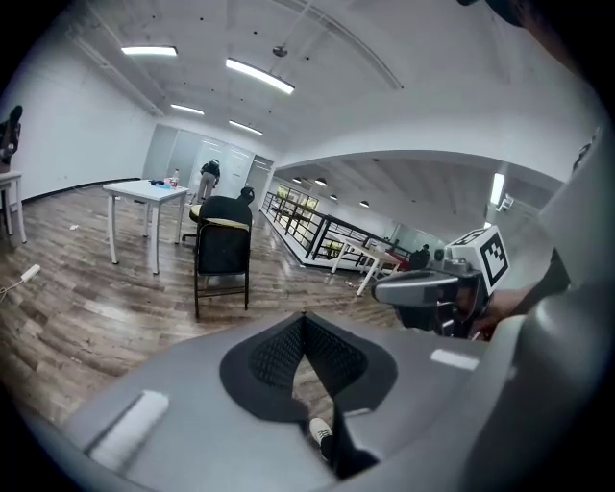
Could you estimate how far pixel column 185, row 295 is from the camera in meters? 1.04
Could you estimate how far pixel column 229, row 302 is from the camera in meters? 1.22
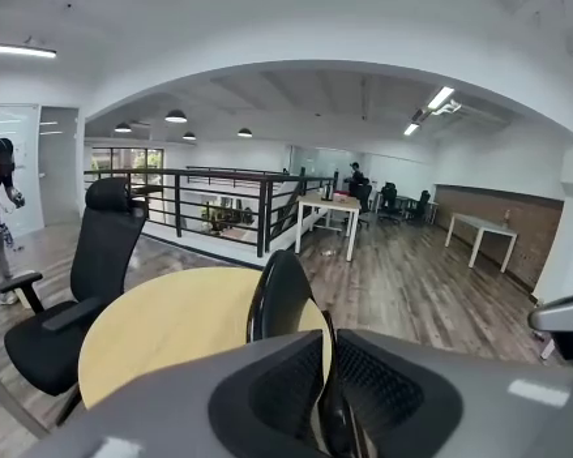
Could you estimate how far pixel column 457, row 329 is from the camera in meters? 1.16
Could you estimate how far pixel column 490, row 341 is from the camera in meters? 0.95
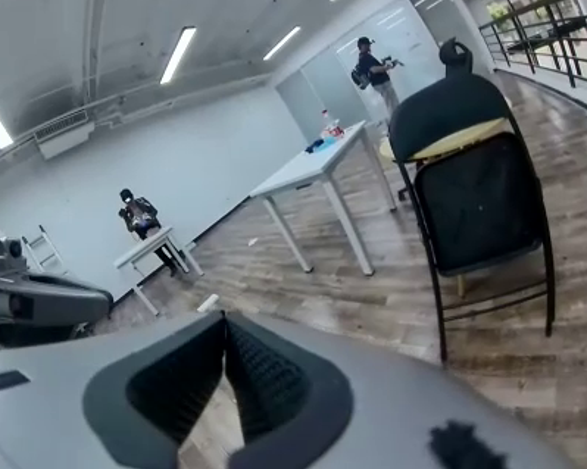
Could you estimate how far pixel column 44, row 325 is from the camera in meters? 0.10
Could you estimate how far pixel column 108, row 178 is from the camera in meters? 2.96
